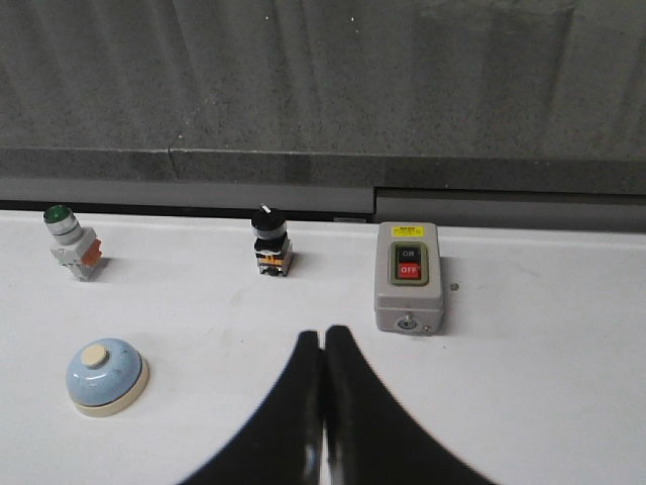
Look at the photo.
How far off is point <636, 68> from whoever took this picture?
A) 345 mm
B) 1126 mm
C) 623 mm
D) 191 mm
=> C
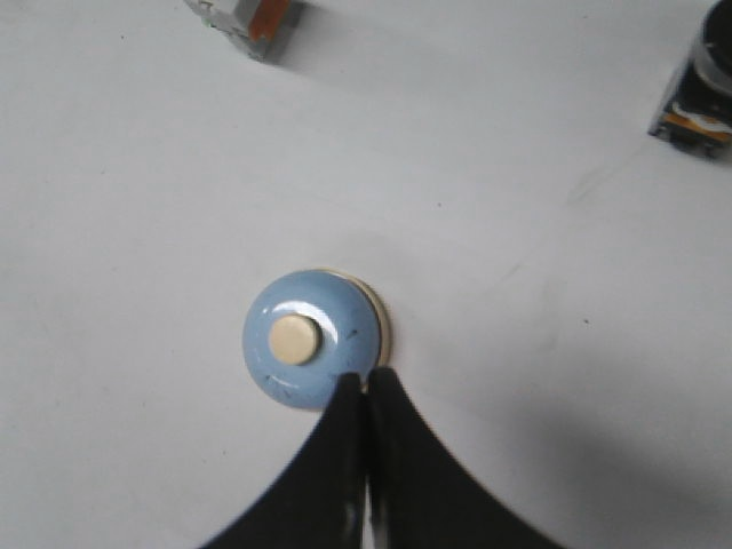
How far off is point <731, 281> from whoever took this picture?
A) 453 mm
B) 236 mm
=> B
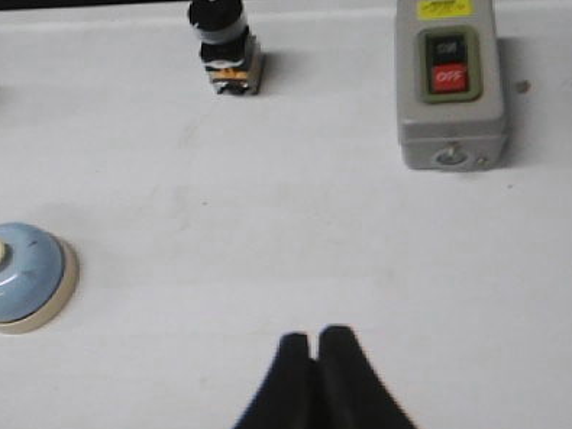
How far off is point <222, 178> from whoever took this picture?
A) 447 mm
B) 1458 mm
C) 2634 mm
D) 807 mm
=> A
